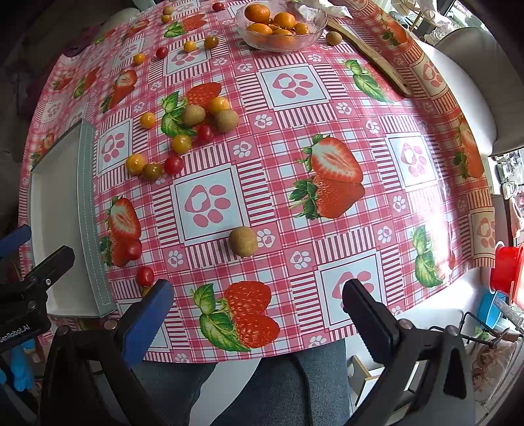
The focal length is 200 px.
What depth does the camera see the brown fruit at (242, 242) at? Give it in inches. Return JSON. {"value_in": 6.9}
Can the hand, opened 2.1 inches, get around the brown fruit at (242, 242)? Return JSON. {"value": true}
